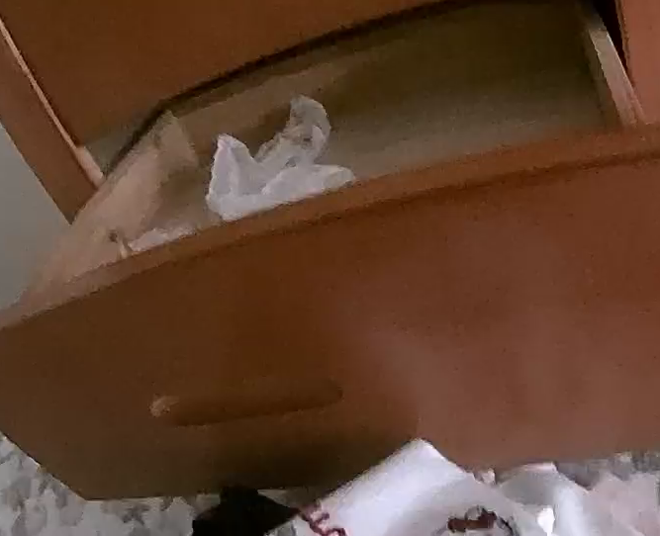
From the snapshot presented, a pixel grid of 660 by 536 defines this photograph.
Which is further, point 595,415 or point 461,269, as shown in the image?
point 595,415

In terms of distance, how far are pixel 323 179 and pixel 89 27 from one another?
197 mm

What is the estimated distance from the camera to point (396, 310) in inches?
7.83

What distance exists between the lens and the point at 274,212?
0.195m

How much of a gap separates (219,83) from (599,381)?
0.417 m

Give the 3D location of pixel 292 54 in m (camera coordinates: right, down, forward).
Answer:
(-0.038, -0.175, 0.481)

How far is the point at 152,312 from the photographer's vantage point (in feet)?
0.736

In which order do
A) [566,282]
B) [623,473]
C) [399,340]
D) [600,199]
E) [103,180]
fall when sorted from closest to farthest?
[600,199]
[566,282]
[399,340]
[623,473]
[103,180]

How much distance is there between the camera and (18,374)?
0.276 metres

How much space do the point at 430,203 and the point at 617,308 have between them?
70 millimetres

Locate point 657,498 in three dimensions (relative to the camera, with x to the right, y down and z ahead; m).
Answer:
(0.194, 0.137, 0.307)

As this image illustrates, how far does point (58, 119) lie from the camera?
0.419m

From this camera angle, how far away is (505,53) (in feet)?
1.400

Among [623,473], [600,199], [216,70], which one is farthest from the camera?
[216,70]

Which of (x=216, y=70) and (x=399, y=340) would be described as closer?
(x=399, y=340)

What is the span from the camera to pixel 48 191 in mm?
452

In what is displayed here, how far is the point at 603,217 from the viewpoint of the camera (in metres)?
0.157

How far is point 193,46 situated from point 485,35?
0.209 meters

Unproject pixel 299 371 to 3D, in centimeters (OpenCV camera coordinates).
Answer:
(-1.2, 3.9, 23.1)

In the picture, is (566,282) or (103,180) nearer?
(566,282)

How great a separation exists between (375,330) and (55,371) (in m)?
0.161

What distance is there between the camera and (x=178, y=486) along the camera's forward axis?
31.9cm
